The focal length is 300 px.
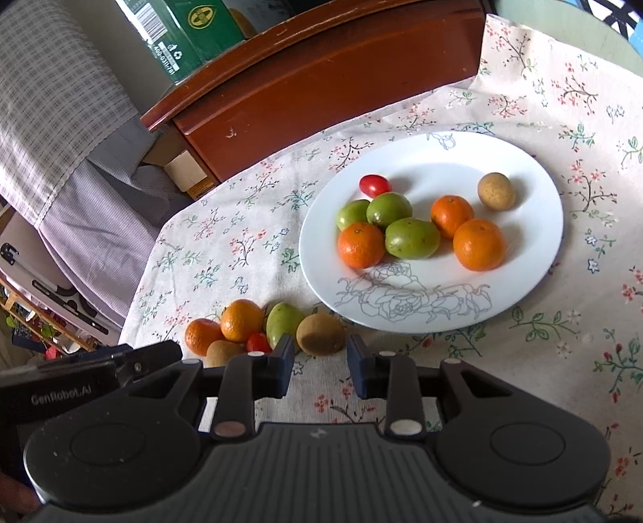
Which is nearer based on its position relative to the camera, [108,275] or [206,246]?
[206,246]

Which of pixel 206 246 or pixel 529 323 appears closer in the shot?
pixel 529 323

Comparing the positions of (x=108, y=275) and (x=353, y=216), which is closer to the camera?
(x=353, y=216)

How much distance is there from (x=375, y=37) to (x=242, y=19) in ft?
0.51

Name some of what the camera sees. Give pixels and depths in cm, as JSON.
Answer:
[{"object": "green mango", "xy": [283, 323], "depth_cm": 18.8}, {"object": "white plate", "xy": [534, 258], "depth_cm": 14.2}, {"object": "cherry tomato", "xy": [257, 343], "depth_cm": 19.6}]

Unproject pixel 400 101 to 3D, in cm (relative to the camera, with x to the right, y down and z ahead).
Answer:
(10.3, -21.0, 32.2)

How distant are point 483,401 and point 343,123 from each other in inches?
14.15

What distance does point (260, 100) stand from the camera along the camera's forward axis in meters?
0.32

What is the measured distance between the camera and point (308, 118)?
34.6 cm

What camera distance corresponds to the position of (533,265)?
0.455 ft

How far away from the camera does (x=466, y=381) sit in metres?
0.08

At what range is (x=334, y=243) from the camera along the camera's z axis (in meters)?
0.23

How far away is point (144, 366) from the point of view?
150mm

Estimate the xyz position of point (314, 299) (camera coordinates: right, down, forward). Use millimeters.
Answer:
(-2, 21, 217)

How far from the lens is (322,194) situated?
0.884 ft

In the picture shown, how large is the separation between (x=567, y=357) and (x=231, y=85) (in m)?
0.41

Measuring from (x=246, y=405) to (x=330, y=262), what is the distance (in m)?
0.16

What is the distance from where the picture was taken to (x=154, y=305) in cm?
32.2
